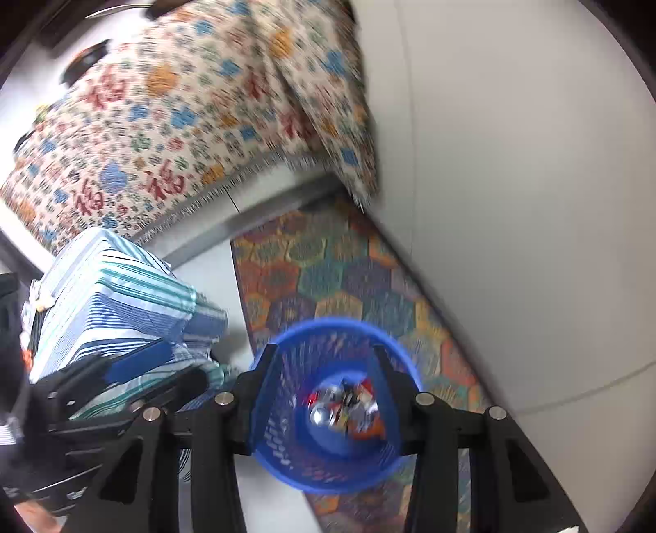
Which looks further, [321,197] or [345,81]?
[321,197]

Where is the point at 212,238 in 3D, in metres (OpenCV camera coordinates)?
(-0.419, -0.172, 0.868)

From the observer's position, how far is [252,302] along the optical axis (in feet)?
2.423

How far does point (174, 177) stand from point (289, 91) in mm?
412

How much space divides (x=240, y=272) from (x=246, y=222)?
0.208 m

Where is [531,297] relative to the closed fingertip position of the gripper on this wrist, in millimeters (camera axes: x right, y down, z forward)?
(267, -19, 117)

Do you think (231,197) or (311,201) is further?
(311,201)

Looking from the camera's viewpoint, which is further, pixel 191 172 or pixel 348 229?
pixel 348 229

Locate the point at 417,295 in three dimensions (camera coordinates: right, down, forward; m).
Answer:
(0.247, 0.031, 0.636)

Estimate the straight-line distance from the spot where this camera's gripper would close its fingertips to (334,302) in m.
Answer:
0.554

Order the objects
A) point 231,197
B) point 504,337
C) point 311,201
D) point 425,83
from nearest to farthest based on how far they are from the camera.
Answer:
point 425,83
point 504,337
point 231,197
point 311,201

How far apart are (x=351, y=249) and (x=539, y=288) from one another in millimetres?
578

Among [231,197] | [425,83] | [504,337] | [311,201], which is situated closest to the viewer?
[425,83]

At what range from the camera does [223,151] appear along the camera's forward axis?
62.2cm

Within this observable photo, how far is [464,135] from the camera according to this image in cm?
23.7

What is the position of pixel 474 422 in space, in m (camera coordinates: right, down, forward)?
(0.047, 0.044, 0.060)

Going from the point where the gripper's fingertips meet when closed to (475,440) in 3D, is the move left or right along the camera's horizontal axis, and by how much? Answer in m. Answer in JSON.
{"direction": "right", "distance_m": 0.046}

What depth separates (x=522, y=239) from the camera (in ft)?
0.748

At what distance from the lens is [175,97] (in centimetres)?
43.4

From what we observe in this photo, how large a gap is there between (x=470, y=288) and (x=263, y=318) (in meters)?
0.540

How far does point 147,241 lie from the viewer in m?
0.729

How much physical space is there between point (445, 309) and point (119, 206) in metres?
0.969

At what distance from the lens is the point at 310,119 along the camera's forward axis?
1.629 feet

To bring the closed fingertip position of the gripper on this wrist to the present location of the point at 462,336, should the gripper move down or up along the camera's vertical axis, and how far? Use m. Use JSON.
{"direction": "down", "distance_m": 0.080}

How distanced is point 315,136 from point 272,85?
7.97 inches

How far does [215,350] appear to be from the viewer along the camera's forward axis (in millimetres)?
671

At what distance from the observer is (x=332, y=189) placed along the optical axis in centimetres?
93.0
